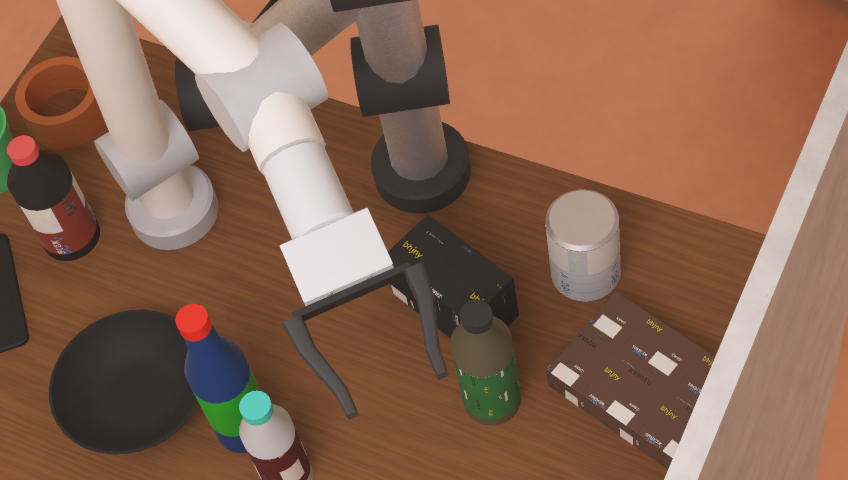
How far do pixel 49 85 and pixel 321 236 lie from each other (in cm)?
76.2

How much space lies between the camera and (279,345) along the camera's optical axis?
175.2 cm

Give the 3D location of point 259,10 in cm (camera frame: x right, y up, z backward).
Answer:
(-30.8, 43.0, -308.8)

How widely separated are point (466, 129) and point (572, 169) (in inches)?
8.12

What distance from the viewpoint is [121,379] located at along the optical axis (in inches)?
68.85

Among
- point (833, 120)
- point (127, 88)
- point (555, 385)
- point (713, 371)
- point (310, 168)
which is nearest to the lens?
point (713, 371)

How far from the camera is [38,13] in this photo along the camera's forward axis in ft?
10.336

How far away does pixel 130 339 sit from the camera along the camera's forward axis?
175.8 centimetres

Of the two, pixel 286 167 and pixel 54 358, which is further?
pixel 54 358

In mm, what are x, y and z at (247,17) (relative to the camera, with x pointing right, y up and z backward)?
(-330, 416, -3082)

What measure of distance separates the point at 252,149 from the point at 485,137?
5.067ft

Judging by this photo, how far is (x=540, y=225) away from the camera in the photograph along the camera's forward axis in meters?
1.792

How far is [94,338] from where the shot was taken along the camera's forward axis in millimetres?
1749

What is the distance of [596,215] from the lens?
5.448ft

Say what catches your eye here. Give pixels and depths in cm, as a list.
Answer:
- box (452,275): 168.0 cm

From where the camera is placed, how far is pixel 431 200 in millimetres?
1795

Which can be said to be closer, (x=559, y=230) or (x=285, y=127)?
(x=285, y=127)
